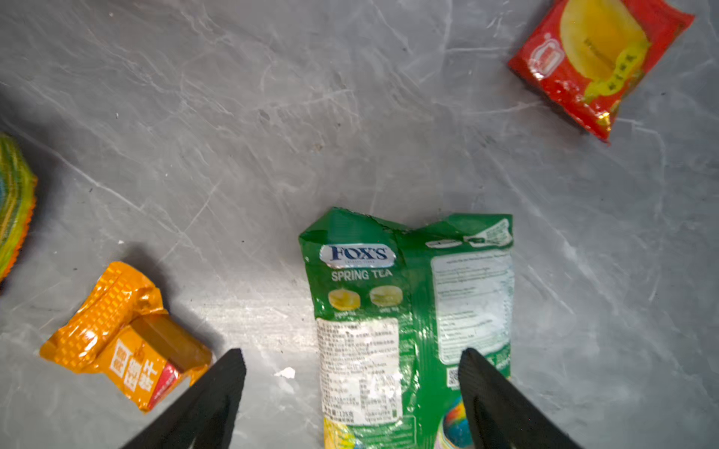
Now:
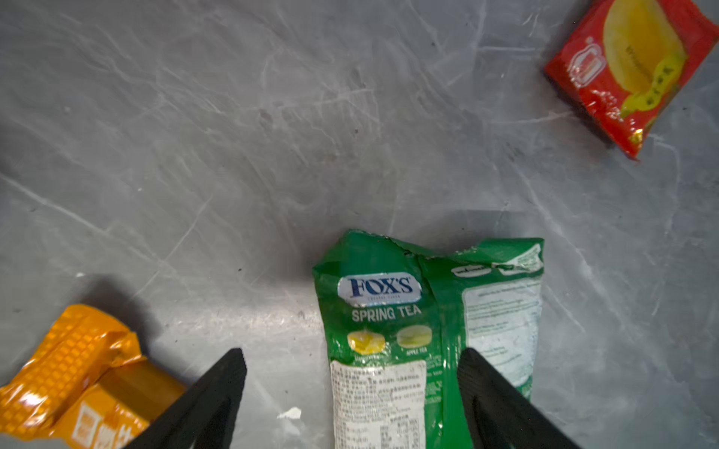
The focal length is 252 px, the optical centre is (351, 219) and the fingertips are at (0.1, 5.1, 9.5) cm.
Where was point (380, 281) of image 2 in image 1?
[358, 250]
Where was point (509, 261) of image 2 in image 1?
[478, 234]
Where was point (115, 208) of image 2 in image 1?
[148, 189]
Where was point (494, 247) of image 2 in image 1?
[462, 221]
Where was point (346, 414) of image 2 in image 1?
[329, 365]
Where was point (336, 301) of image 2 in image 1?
[318, 263]
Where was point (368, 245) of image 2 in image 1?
[349, 220]
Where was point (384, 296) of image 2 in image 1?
[360, 260]
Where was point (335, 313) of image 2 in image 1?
[318, 275]
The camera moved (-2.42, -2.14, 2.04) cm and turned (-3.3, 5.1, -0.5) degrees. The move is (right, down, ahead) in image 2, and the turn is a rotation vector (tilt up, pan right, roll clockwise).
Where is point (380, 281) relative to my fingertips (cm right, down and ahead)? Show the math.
Same point in image 1: (358, 250)
Lens distortion: small
Corrected for the turn = (358, 250) rotated by (3.3, -5.1, 0.5) degrees = (335, 235)
Shift in y = 235 - 281 = -46 px
Pixels from centre = 235 - 219 = 16 px
Depth = (focal length * move down - pixels from centre * move ahead) / shift = (252 * (-2.14) - 16 * 2.04) / (-46) = (-539.28 - 32.64) / (-46) = -571.92 / (-46) = 12.4 cm
Right of the camera ~ 1.4 cm
Down from the camera ~ 2.9 cm
Offset = (right, down, depth) - fingertips = (1.4, 2.9, 12.4) - (0.1, 5.1, 9.5) = (1.3, -2.2, 2.9) cm
Between the fingers? no
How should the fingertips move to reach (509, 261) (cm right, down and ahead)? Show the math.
Same point in image 1: (478, 234)
Lens distortion: small
Corrected for the turn = (478, 234) rotated by (3.3, -5.1, 0.5) degrees = (451, 220)
Shift in x = 451 - 509 = -58 px
Pixels from centre = 451 - 351 = 100 px
Depth = (focal length * move right - pixels from centre * move ahead) / shift = (252 * (-2.42) - 100 * 2.04) / (-58) = (-609.84 - 204) / (-58) = -813.84 / (-58) = 14.0 cm
Right of the camera = (x - centre x) * depth / focal length = (509 - 351) * 14.0 / 252 = 8.8 cm
Down from the camera = (y - centre y) * depth / focal length = (261 - 219) * 14.0 / 252 = 2.3 cm
Offset = (right, down, depth) - fingertips = (8.8, 2.3, 14.0) - (0.1, 5.1, 9.5) = (8.7, -2.8, 4.5) cm
Between the fingers? no
